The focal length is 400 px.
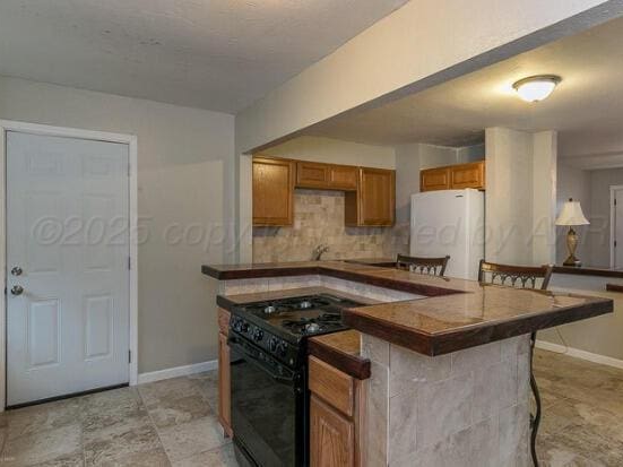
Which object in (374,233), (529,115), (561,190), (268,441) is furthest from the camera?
(561,190)

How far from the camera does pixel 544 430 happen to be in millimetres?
2496

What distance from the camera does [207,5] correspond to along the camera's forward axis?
1.86 metres

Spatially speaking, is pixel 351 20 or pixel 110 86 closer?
pixel 351 20

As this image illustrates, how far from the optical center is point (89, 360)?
318 cm

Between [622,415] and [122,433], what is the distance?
131 inches

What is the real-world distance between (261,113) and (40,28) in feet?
4.90

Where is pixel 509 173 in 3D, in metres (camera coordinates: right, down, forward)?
(2.03, -0.61, 4.02)

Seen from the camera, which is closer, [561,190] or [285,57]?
[285,57]

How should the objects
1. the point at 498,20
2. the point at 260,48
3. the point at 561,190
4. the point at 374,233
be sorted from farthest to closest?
the point at 561,190 > the point at 374,233 > the point at 260,48 > the point at 498,20

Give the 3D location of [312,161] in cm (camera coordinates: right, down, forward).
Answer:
(1, -80, 436)

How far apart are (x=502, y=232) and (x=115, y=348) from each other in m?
3.74

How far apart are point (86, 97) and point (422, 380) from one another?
3.21m

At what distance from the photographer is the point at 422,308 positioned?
1.30m

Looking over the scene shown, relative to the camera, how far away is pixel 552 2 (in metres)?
1.22

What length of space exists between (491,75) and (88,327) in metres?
3.53

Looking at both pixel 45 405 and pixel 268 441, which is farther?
pixel 45 405

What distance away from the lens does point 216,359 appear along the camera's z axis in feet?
12.1

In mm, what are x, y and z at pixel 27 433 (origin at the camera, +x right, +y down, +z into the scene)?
(-1808, 1276, 2558)

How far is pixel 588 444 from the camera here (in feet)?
7.65

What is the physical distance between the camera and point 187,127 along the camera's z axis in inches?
139

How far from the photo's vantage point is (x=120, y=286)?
3292 millimetres

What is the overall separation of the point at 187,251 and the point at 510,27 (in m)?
2.97
